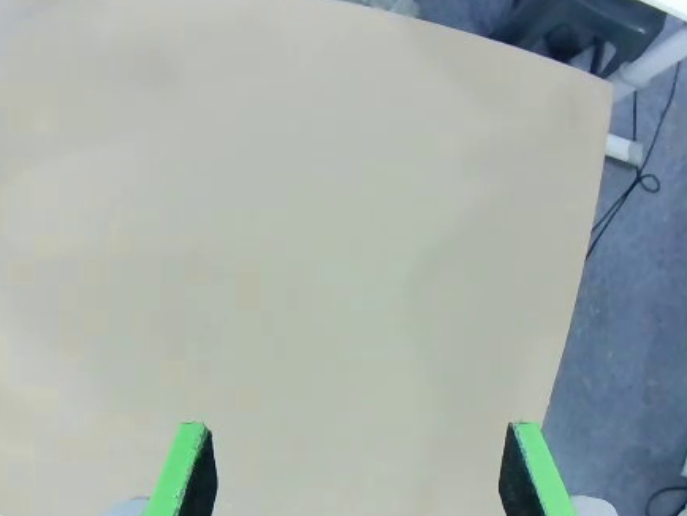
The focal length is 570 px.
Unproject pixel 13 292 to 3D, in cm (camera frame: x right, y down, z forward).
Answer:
(-33.0, 3.0, 51.0)

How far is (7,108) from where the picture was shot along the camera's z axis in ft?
1.693

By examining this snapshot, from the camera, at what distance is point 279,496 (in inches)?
19.93

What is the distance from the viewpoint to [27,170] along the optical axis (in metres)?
0.514

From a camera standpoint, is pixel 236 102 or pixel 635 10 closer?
pixel 236 102

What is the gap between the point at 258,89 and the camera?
20.47 inches

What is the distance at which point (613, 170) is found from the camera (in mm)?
1434

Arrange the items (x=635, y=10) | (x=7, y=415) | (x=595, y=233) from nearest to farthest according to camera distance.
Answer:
(x=7, y=415), (x=635, y=10), (x=595, y=233)

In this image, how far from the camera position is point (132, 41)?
1.707ft

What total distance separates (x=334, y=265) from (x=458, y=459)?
216mm

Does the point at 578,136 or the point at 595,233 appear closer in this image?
the point at 578,136

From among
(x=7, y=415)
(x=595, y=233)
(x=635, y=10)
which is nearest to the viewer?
(x=7, y=415)

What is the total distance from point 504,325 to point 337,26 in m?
0.323

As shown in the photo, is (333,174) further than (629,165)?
No

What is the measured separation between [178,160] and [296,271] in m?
0.152

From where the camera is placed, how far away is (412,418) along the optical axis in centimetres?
51.0

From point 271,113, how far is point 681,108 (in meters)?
1.432

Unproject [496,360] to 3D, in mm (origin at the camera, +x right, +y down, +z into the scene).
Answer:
(142, 93, 513)

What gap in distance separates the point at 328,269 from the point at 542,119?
0.251 m

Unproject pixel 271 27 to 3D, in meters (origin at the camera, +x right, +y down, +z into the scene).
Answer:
(-0.069, -0.223, 0.523)

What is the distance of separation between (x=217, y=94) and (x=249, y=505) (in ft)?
1.281

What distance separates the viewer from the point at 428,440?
510 mm

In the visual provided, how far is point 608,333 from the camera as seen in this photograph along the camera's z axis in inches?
55.84
